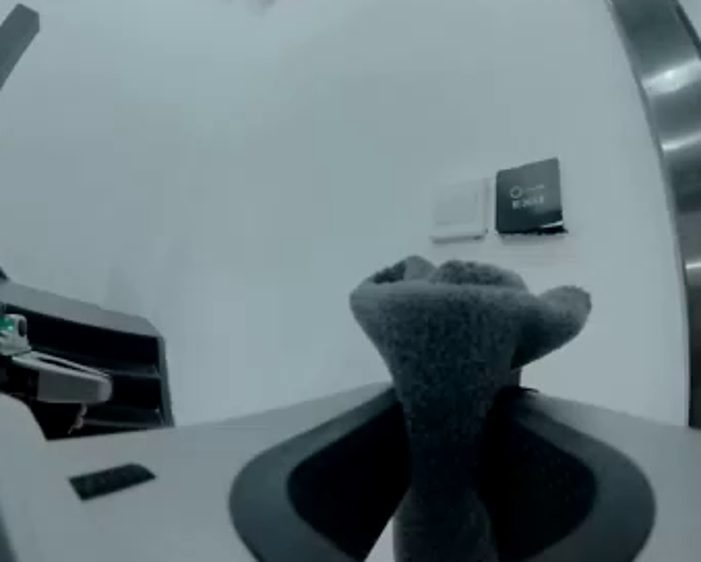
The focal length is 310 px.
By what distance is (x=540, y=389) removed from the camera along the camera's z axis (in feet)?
0.888

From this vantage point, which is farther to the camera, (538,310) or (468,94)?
(468,94)

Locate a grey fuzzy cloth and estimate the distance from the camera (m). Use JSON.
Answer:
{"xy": [460, 325], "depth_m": 0.075}

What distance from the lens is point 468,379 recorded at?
77 millimetres

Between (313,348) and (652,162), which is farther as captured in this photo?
(313,348)

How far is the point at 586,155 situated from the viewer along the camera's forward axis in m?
0.253

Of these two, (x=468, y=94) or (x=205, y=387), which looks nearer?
(x=468, y=94)

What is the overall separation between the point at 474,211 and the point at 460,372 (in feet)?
1.090

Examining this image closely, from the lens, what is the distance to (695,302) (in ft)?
0.481

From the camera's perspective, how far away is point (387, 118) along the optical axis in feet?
1.807

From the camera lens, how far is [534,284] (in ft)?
0.955

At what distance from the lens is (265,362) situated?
739 millimetres

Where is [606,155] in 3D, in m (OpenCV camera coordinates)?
(0.265, -0.127, 0.233)

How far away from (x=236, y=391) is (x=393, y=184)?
2.241 ft

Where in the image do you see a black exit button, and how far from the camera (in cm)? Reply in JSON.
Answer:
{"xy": [530, 197], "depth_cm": 30.2}

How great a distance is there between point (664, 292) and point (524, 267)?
0.148 m

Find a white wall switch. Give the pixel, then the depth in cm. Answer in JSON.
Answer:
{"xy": [460, 211], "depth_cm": 38.2}

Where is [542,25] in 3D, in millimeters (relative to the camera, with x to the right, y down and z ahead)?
(268, -384, 304)

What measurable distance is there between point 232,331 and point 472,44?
916 mm

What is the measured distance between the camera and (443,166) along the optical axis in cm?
42.1
